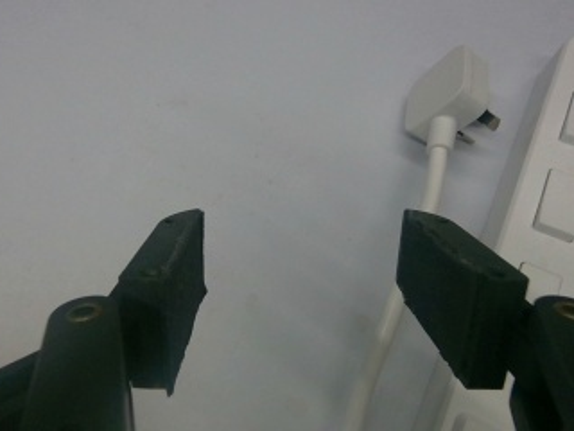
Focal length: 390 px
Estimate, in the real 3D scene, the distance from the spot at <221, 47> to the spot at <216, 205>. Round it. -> 11 cm
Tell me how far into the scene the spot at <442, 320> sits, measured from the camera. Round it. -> 8 cm
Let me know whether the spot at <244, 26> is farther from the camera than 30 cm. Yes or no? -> No
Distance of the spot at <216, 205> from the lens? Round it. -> 19 cm
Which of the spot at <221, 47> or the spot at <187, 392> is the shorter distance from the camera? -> The spot at <187, 392>
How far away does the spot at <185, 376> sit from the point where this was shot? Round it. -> 16 cm
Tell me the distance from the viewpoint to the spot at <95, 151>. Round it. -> 21 cm
